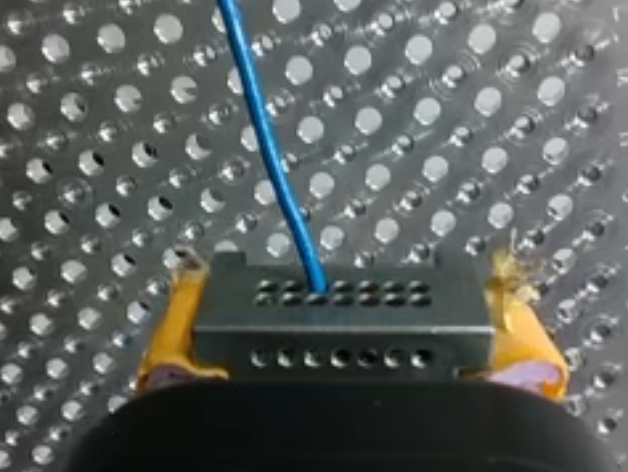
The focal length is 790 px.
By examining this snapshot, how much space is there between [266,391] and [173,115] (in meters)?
0.206

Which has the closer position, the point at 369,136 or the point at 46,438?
the point at 369,136

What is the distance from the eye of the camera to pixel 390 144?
0.892 ft

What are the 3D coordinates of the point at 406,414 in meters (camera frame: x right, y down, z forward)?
(0.010, 0.019, 0.081)

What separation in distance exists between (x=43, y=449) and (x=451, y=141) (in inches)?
8.59

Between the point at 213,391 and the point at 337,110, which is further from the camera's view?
the point at 337,110

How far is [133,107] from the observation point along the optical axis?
28.0 centimetres

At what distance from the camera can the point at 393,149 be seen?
0.272 m

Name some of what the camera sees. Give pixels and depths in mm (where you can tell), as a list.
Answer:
- blue cable (261, 125)
- connector (337, 316): 118 mm

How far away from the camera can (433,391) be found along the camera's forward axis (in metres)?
0.085

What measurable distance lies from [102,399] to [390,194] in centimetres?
14.8

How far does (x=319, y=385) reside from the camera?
86mm

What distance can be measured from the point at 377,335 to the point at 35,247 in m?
0.224

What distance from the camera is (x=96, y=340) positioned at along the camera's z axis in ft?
1.040

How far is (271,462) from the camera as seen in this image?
0.076 m

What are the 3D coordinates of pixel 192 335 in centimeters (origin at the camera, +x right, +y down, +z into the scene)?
(-1.8, 1.5, 12.0)

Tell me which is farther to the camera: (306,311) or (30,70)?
(30,70)

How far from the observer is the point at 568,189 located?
10.59 inches
